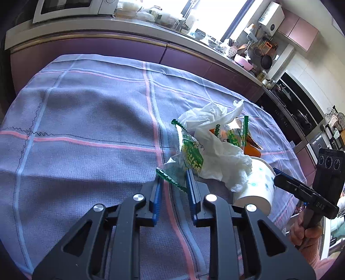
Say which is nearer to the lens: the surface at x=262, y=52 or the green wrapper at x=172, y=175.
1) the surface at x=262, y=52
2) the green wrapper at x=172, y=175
2
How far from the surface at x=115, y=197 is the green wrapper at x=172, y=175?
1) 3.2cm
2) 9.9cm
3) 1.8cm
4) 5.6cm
4
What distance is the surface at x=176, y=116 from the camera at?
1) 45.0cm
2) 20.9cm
2
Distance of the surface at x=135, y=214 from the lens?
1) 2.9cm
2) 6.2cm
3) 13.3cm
2
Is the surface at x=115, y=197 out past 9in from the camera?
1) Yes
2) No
2
